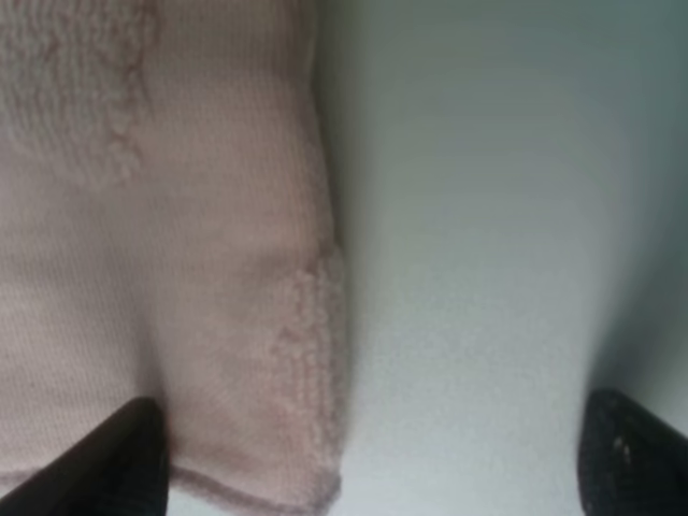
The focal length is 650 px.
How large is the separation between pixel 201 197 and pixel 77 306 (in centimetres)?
3.3

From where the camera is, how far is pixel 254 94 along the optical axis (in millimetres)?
93

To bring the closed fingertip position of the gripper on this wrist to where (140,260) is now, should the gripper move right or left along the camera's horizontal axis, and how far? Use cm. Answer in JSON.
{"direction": "left", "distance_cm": 3.8}

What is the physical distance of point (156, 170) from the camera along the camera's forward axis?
0.331 feet

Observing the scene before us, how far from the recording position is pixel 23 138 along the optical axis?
0.101 meters

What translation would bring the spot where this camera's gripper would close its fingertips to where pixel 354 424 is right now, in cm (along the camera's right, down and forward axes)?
(-0.3, 0.1, 0.0)

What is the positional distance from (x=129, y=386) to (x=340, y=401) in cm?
4.1

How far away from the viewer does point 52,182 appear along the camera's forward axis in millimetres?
105

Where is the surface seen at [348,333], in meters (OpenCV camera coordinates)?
(0.000, 0.013, 0.116)

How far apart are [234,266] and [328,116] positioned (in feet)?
0.092

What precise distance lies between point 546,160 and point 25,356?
97mm

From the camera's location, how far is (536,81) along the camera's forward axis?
0.325 ft

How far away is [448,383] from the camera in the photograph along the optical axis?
0.388 ft

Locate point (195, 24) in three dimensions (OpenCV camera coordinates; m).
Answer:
(-0.021, -0.033, 0.091)

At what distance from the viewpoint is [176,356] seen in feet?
0.377

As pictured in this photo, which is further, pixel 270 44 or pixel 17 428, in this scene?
pixel 17 428

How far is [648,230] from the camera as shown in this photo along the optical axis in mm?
105

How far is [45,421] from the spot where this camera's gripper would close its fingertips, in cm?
6.1

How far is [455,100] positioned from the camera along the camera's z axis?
101 millimetres

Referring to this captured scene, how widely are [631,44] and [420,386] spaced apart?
65mm

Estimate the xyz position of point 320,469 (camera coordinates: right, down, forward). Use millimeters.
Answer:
(-5, 35, 109)
